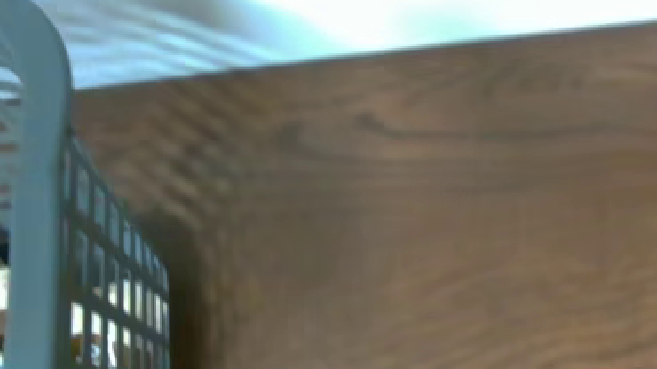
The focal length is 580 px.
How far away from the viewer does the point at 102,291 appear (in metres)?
0.30

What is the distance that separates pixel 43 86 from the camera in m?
0.25

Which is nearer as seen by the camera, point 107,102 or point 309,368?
point 309,368

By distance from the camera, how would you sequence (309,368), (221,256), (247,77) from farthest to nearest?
(247,77)
(221,256)
(309,368)

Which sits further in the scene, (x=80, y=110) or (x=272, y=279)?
(x=80, y=110)

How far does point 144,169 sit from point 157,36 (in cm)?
11.6

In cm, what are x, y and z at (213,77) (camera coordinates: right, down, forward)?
(-10.7, -10.1, 57.0)

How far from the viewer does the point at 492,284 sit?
46.4 centimetres

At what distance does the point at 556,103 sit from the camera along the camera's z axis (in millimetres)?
525

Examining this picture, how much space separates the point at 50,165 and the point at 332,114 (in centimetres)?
32.9

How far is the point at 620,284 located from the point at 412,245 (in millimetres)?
176

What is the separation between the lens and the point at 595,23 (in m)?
0.55

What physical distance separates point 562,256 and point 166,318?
32.2 centimetres

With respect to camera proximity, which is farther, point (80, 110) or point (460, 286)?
point (80, 110)

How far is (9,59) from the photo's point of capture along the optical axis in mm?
287

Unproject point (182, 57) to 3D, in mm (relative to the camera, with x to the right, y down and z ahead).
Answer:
(-132, -114, 548)

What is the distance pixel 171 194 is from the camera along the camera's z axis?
0.53 meters

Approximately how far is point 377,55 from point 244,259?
232mm

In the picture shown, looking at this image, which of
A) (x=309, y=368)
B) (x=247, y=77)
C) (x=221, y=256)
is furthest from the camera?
(x=247, y=77)

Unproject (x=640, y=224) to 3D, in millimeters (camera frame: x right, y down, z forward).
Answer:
(268, 34, 472)

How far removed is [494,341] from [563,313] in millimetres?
62

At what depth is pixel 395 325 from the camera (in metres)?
0.46

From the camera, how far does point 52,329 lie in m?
0.21
